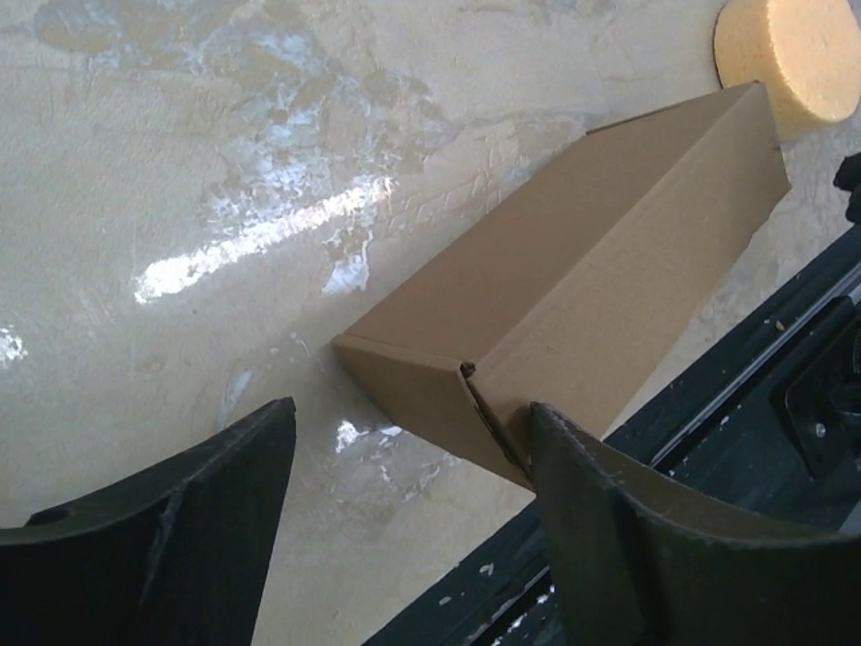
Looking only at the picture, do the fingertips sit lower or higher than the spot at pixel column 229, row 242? lower
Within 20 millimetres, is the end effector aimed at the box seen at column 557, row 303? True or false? false
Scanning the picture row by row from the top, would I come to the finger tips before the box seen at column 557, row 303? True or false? false
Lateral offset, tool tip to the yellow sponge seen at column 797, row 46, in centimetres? right 23.6 centimetres
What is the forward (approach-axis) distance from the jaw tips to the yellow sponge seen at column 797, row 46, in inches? about 10.6 inches
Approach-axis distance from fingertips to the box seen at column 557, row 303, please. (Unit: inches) about 1.0 inches
